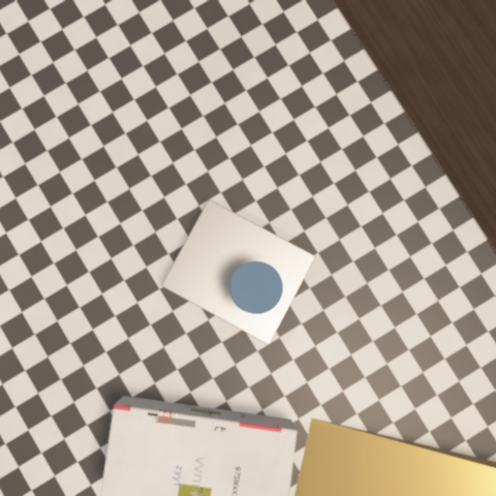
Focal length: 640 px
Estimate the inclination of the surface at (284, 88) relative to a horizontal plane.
0°.
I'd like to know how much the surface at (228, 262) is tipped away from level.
0°.
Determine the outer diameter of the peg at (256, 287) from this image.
3 cm.
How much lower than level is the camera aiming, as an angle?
84°.
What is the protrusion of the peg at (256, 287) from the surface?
3 cm.
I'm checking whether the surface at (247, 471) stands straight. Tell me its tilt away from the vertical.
90°.
